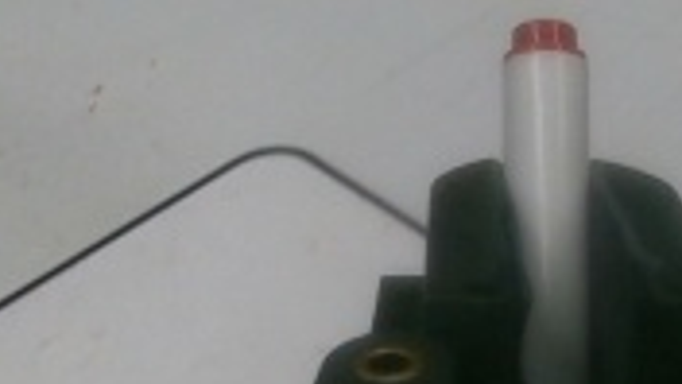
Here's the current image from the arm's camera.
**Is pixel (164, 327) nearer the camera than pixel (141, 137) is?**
yes

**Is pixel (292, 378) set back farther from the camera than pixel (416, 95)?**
no

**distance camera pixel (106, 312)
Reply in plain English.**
The camera is 0.251 meters from pixel (106, 312).

